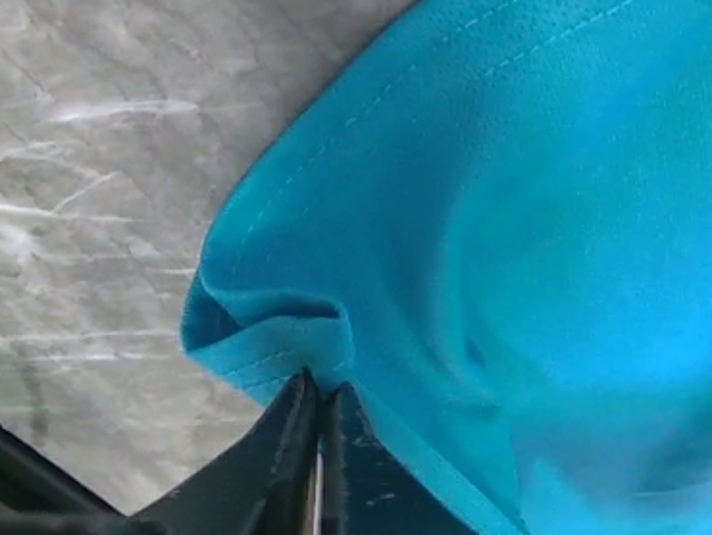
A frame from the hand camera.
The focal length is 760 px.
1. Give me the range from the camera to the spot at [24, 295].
About 17.8 cm from the camera.
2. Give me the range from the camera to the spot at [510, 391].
Close to 21.5 cm.
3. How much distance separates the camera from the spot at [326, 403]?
It's 13.0 cm away.
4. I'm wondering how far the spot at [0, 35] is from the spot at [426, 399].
They're about 12.7 cm apart.
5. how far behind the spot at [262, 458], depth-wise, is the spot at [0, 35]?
The spot at [0, 35] is farther by 3.6 cm.
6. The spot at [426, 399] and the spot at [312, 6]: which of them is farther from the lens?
Probably the spot at [426, 399].
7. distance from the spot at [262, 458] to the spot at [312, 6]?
I'd say 8.0 cm.
